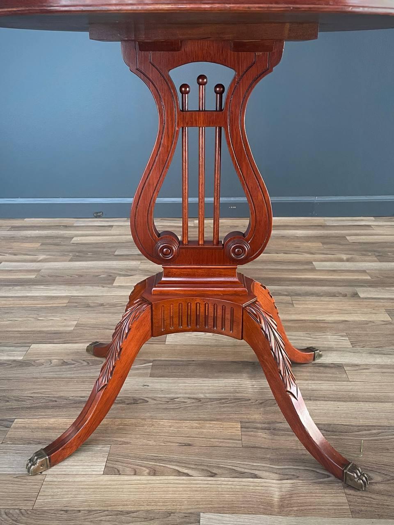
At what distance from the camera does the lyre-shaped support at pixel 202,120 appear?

Depth: 126.5 centimeters.

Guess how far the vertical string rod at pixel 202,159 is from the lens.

Estimated at 130.2 centimeters.

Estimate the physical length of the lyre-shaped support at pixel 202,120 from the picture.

35.8 centimeters end to end.

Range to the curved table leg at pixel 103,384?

It's about 129.7 centimeters away.

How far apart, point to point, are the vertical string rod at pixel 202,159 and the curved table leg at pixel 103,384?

About 39.6 centimeters, straight-line.

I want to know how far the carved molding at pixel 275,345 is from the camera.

It's roughly 129.7 centimeters from the lens.

